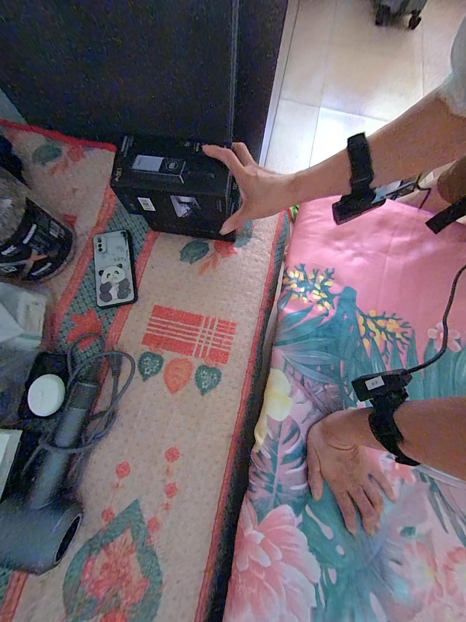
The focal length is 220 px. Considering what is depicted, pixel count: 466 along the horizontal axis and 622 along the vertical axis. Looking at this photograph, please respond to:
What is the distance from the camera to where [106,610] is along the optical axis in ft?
1.028

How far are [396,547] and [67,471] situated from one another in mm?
514

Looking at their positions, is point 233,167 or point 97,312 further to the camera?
point 97,312

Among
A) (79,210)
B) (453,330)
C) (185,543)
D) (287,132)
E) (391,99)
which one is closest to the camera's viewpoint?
(185,543)

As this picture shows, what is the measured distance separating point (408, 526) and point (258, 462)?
0.247 meters

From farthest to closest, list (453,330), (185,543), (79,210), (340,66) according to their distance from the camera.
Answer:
(340,66) → (79,210) → (453,330) → (185,543)

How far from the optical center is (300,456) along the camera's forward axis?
0.361 m

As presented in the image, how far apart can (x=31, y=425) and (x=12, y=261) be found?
27.4 centimetres

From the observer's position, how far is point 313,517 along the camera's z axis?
1.108 feet

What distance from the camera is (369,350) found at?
0.410 meters

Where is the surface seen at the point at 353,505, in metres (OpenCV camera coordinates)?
(0.184, 0.297, 0.340)

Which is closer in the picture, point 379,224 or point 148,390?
point 148,390

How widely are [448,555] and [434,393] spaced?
22.9 centimetres

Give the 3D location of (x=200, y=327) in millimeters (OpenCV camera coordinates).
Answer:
(-62, 32, 430)

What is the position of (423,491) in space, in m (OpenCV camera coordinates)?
(0.308, 0.293, 0.361)

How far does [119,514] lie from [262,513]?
0.223 metres

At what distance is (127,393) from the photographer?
39.8 centimetres

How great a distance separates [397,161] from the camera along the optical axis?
0.961 ft

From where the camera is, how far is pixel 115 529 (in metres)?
0.343

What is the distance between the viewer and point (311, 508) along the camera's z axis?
34.2 cm

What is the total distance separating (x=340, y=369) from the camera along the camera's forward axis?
39.8 centimetres

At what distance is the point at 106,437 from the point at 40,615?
0.752 ft

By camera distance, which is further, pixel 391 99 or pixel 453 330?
pixel 391 99
